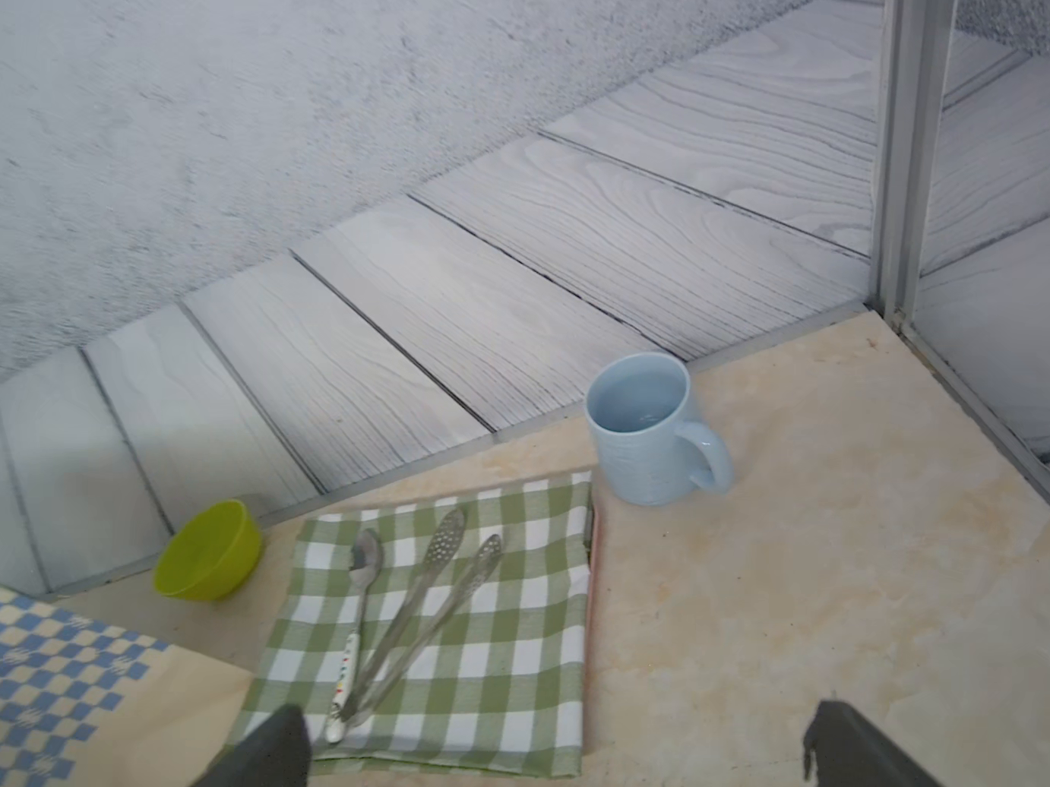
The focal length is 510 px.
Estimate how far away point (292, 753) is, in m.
0.09
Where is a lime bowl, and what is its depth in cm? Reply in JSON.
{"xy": [210, 551], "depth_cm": 56.4}
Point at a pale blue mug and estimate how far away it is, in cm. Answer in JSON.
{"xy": [650, 436], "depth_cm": 37.1}
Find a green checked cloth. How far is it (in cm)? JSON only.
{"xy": [475, 649], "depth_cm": 39.7}
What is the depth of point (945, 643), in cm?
30.5
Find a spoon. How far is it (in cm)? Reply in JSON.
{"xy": [368, 554], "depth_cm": 49.2}
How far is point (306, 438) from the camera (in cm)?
54.5
